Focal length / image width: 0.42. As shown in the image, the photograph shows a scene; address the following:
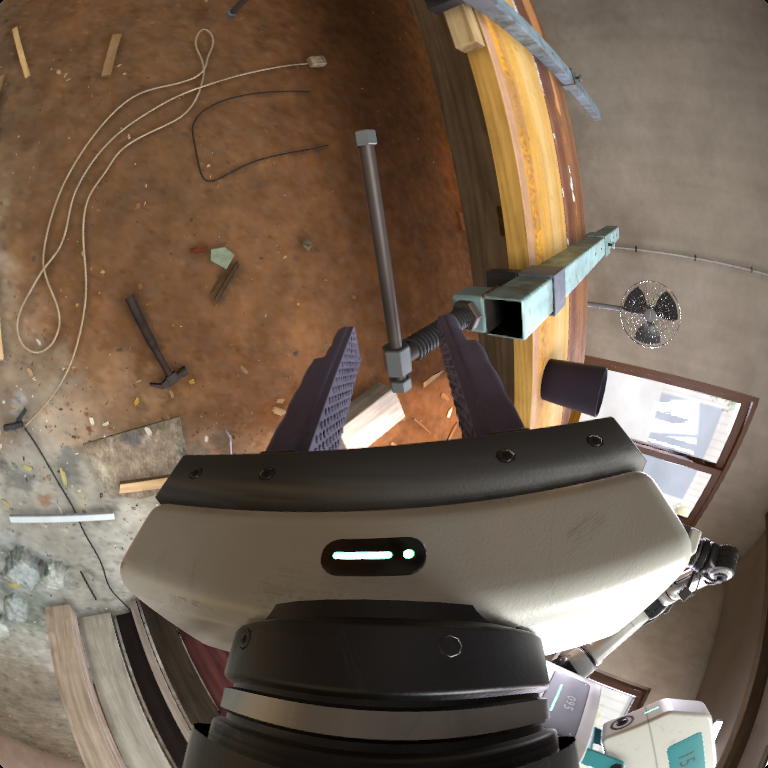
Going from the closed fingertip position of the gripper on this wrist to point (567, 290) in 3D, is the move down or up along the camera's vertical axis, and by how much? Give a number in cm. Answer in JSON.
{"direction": "up", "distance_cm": 10.8}

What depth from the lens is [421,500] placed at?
6.4 centimetres

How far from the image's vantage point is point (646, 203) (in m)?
1.417

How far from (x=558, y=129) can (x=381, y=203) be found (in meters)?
0.572

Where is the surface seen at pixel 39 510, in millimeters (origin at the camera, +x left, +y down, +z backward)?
(1010, 371, -513)

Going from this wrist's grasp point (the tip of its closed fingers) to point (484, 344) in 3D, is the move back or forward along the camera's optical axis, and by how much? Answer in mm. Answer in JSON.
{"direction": "forward", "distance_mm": 468}

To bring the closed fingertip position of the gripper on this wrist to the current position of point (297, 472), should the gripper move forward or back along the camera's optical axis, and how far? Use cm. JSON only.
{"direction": "back", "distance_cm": 13.0}

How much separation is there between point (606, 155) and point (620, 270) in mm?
829

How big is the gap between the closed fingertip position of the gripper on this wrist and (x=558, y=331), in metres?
0.491

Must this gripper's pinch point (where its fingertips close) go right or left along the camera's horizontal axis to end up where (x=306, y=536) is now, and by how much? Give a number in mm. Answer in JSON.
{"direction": "left", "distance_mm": 24}

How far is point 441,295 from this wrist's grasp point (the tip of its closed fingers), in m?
1.456

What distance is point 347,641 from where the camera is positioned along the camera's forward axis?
0.108ft

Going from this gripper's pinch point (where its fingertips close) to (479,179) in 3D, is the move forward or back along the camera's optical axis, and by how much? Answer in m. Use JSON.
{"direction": "forward", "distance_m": 0.284}

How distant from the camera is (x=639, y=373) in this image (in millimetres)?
2059

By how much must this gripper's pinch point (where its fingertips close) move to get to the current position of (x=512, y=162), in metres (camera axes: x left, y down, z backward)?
(-0.164, -0.268, -0.138)

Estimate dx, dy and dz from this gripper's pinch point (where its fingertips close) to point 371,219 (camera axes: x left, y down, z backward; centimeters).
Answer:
(1.8, -9.2, -1.4)

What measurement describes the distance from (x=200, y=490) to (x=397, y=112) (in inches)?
63.56

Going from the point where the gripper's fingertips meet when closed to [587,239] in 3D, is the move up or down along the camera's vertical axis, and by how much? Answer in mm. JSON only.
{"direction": "up", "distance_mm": 310}

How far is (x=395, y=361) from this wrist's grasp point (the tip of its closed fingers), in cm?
7.3

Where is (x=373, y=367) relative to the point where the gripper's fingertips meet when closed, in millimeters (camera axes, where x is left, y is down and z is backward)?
(53, -39, -1150)
